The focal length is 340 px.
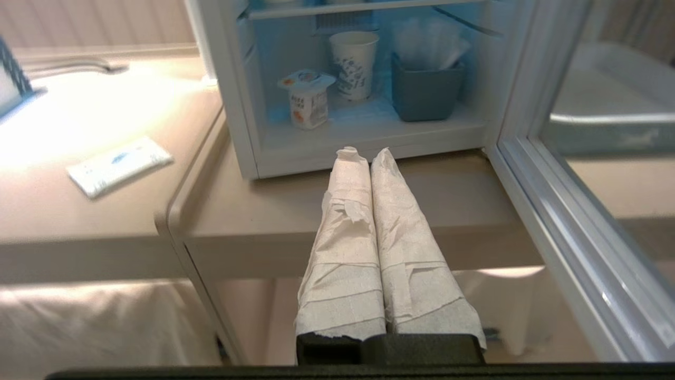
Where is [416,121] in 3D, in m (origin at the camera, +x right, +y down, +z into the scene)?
(0.110, -0.099, 0.487)

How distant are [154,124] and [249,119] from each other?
1.044ft

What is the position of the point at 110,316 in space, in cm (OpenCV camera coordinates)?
(-46.9, 25.9, 69.9)

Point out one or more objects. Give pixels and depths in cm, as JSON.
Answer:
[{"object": "small white yogurt-style cup", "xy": [307, 99], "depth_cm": 44.8}, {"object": "taller blue-patterned paper cup", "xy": [353, 64], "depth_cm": 50.3}, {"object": "dark blue bin", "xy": [425, 86], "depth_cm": 44.5}]

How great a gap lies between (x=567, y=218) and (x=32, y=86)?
3.350 ft

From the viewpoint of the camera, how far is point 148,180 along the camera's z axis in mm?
490

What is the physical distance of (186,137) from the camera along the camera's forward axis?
584 mm

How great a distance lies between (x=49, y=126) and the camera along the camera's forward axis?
25.19 inches

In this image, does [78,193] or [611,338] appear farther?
[78,193]

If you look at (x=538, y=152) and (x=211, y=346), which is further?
(x=211, y=346)

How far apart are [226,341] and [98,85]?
2.174 feet

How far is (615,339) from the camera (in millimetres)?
244

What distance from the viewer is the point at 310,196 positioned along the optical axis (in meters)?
0.453

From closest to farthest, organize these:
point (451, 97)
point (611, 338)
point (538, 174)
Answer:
point (611, 338) → point (538, 174) → point (451, 97)

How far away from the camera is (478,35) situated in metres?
0.449

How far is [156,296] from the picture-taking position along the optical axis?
684 mm

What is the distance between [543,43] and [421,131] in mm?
170

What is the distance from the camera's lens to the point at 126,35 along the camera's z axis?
0.917m
